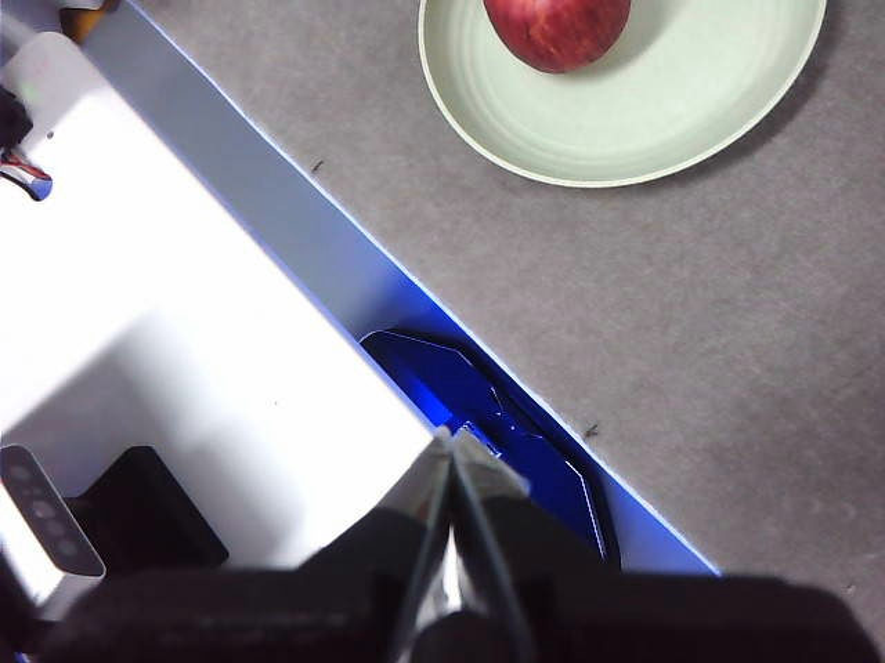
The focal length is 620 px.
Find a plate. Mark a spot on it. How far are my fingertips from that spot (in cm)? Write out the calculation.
Where the fingertips would meet: at (452, 449), depth ≈ 13.4 cm
Plate: at (664, 111), depth ≈ 32.0 cm
Ahead = object depth - fingertip depth = 32.0 - 13.4 = 18.6 cm
Right of the fingertips ≈ 10.8 cm
Down from the fingertips ≈ -13.8 cm
Distance = sqrt(ahead^2 + right^2 + down^2) = sqrt(18.6^2 + 10.8^2 + (-13.8)^2) = 25.6 cm
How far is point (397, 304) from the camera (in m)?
1.17
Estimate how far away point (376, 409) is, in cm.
33.9
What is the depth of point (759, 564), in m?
0.28
